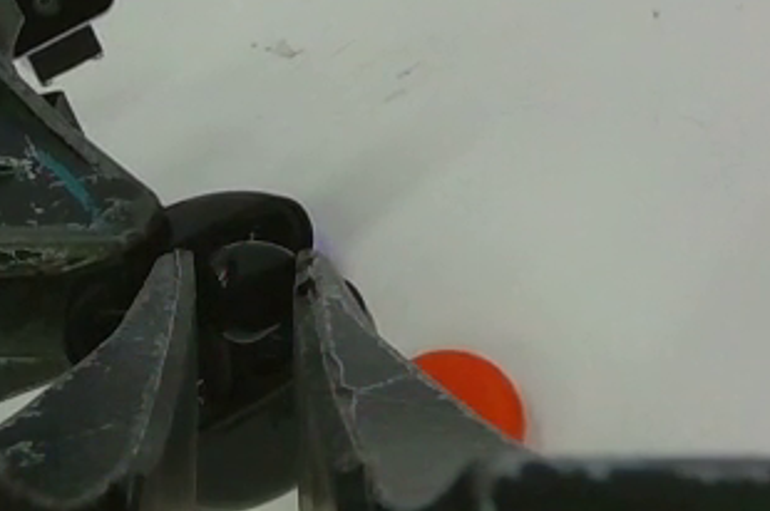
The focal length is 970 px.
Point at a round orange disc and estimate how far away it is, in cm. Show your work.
Location: (465, 373)
Endpoints: (437, 351), (528, 423)
Apparent size = √((528 − 437)² + (423 − 351)²) = 116 px
Real size ≈ 3.7 cm
Distance from the camera = focal length × real size / apparent size = 970 × 3.7 / 116 = 30.9 cm
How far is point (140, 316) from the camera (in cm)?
11.5
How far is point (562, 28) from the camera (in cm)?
43.9
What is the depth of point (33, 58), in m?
0.29
